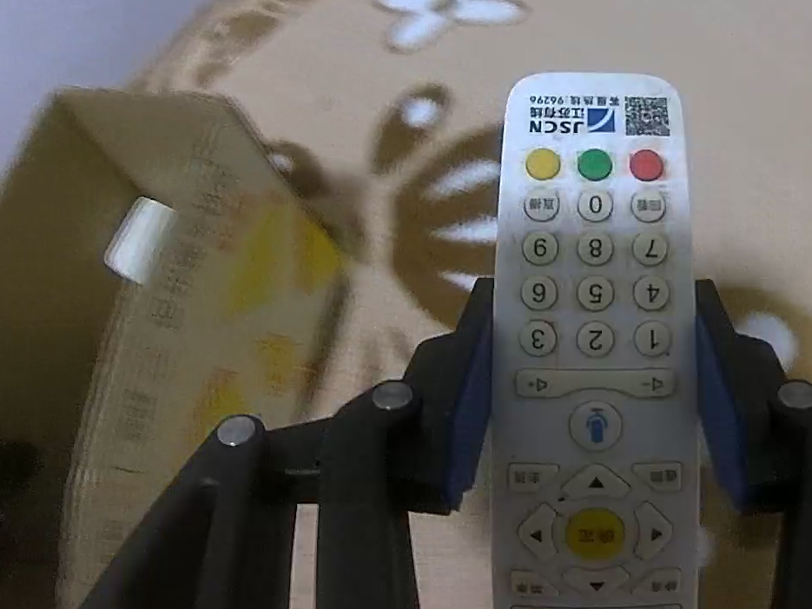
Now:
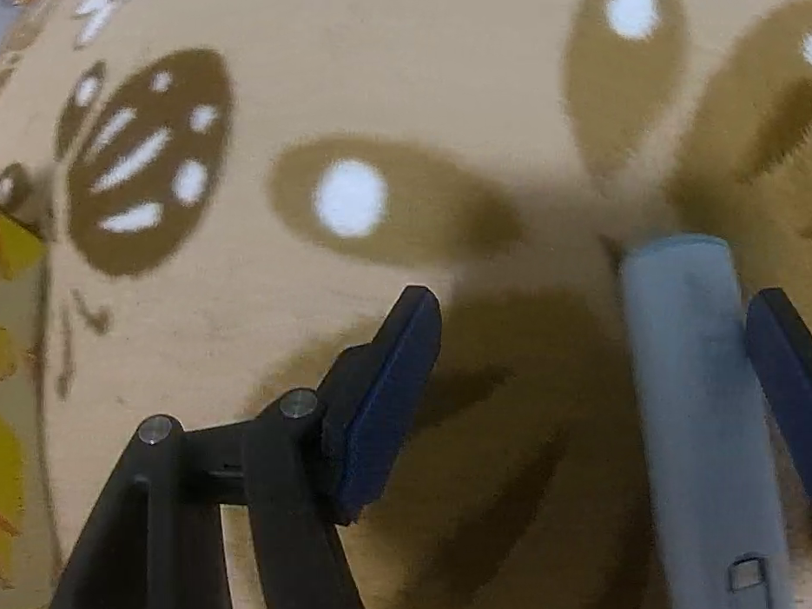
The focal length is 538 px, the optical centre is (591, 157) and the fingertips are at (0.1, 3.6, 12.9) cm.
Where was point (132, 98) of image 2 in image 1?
[494, 150]
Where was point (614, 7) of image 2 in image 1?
out of view
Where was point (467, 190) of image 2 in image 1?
out of view
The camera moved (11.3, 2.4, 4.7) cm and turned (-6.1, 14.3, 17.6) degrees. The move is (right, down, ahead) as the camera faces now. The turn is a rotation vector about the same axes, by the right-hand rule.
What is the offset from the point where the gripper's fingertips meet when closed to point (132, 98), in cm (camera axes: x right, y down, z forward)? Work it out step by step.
In image 1: (494, 150)
Lens distortion: too large to triangulate
Depth by eye: about 18.7 cm
Right of the camera: about -22.2 cm
Down from the camera: about -2.8 cm
From the fingertips = (right, down, depth) - fingertips = (-22.2, -2.8, 18.7) - (0.1, 3.6, 12.9) = (-22.3, -6.4, 5.8) cm
Would closing now pinch that exact spot? no
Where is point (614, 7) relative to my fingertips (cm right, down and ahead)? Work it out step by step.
In image 1: out of view, so can't triangulate
Depth by eye: about 19.8 cm
Right of the camera: about 0.9 cm
Down from the camera: about -5.7 cm
From the fingertips = (right, down, depth) - fingertips = (0.9, -5.7, 19.8) - (0.1, 3.6, 12.9) = (0.8, -9.3, 6.9) cm
Would closing now pinch that exact spot? no
